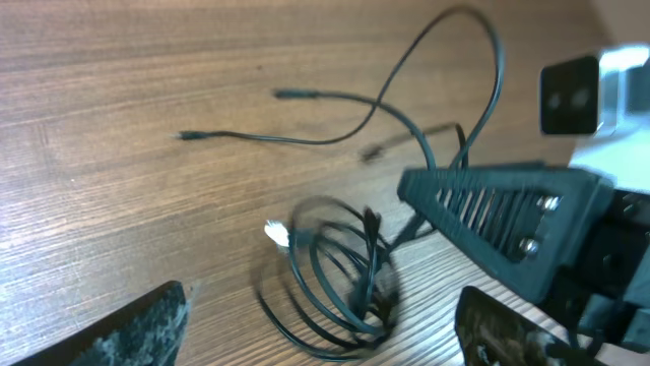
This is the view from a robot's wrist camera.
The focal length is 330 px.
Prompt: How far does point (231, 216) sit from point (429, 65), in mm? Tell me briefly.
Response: The distance from point (429, 65) to point (231, 216) is 325 mm.

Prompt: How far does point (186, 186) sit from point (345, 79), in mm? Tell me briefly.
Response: The distance from point (345, 79) to point (186, 186) is 213 mm.

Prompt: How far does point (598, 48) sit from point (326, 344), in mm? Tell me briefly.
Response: The distance from point (326, 344) to point (598, 48) is 722 mm.

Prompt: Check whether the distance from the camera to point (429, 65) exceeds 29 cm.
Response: yes

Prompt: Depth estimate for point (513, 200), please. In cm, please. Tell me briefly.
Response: From where the picture was taken, point (513, 200) is about 15.6 cm away.

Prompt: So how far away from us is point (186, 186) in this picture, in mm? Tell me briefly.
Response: The camera sees point (186, 186) at a depth of 291 mm.

